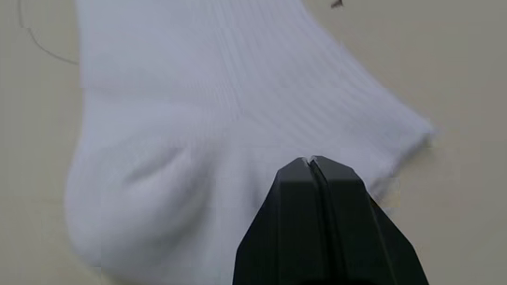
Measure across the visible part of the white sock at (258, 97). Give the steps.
Real size: about 9.1 cm
Edge pixels: (84, 104), (388, 92)
Size in the image = sqrt((388 - 84)^2 + (104 - 92)^2) = 304 px
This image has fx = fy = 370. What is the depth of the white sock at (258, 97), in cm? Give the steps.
Distance from the camera = focal length * real size / size in the image = 370 * 9.1 / 304 = 11.1 cm
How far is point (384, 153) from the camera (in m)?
0.106
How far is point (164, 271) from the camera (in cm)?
8.5
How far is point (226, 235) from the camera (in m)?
0.089
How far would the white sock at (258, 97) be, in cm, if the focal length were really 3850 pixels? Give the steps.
Distance from the camera = focal length * real size / size in the image = 3850 * 9.1 / 304 = 115.2 cm
